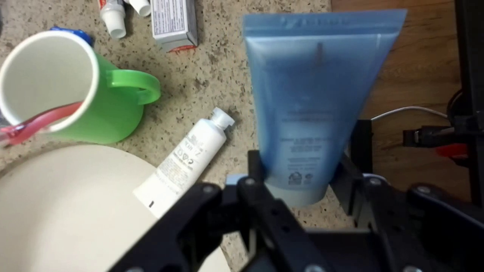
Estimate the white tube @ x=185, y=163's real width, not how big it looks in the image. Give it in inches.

I'd put it at 1.3 in.

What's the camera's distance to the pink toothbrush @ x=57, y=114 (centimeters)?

I'd estimate 19.7 cm.

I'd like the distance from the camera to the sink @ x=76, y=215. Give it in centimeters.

About 27.9 cm from the camera.

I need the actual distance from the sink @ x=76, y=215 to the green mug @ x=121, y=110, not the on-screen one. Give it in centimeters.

12.9 cm

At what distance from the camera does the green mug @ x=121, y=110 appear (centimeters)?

23.4 cm.

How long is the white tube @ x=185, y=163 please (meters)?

0.114 m or so.

